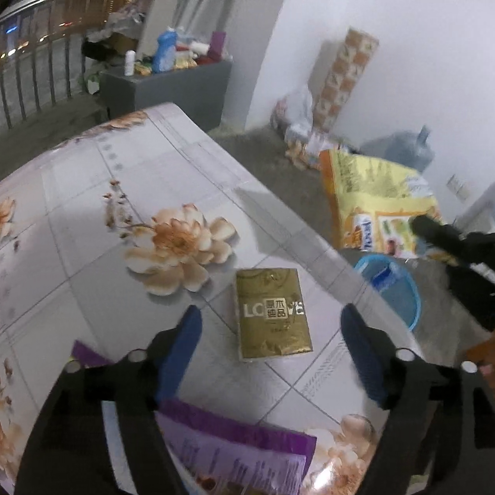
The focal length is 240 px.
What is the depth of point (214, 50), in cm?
79.9
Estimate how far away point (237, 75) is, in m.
1.026
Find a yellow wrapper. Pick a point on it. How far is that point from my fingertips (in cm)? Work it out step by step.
Where the fingertips would meet: pixel (272, 311), depth ~ 13.1 cm
Yellow wrapper: pixel (269, 302), depth ~ 17.8 cm
Forward = object depth - fingertip depth = 17.8 - 13.1 = 4.7 cm
Right of the fingertips ~ -0.2 cm
Down from the fingertips ~ 0.5 cm
Straight-line distance = sqrt(forward**2 + right**2 + down**2) = sqrt(4.7**2 + (-0.2)**2 + 0.5**2) = 4.7 cm
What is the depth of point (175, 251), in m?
0.208
